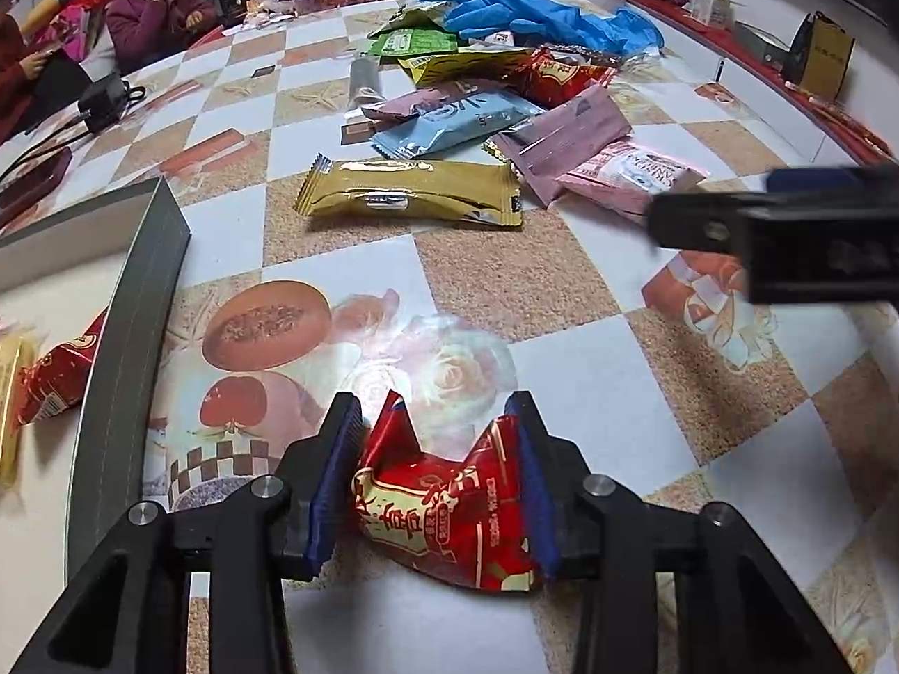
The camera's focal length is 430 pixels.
Tell me the distance between the camera and the yellow packet at column 440, row 189. Answer in millimeters.
175
Need the yellow packet at column 440, row 189's length. Answer in millimeters.
97
How far off is the long red packet at column 447, row 519 from the grey-walled box at column 115, row 249? Answer in millimeters.
207
